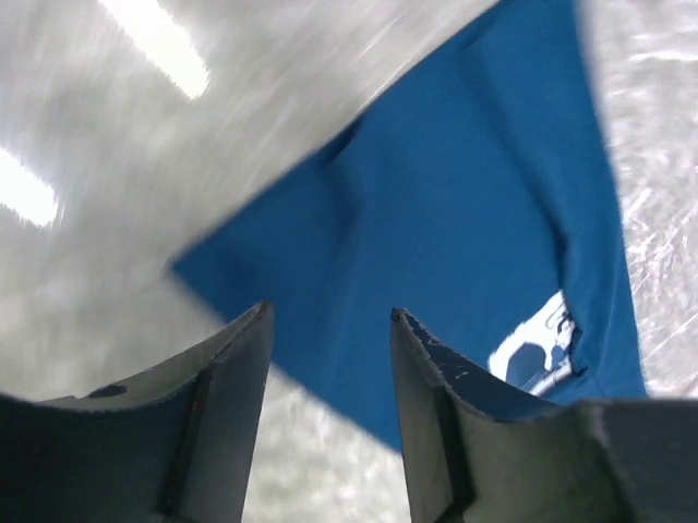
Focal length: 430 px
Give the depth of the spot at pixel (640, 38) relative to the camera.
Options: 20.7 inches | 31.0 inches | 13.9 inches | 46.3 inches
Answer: 13.9 inches
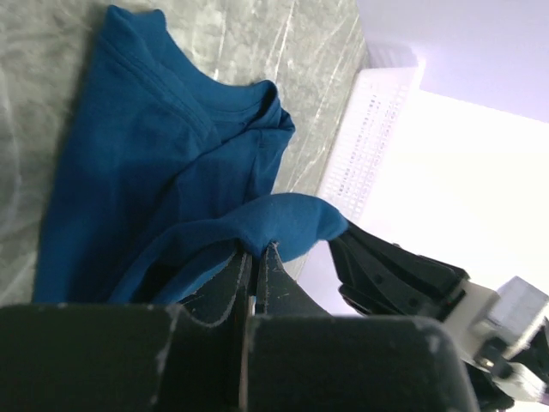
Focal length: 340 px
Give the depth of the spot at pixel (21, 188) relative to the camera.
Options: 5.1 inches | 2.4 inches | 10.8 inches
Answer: 5.1 inches
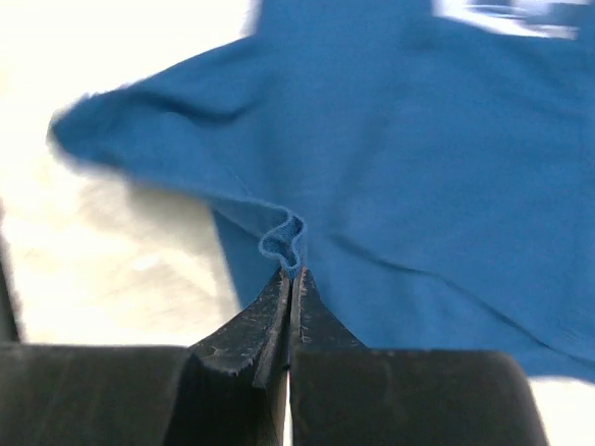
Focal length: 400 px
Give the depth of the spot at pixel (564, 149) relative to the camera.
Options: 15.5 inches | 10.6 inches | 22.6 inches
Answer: 10.6 inches
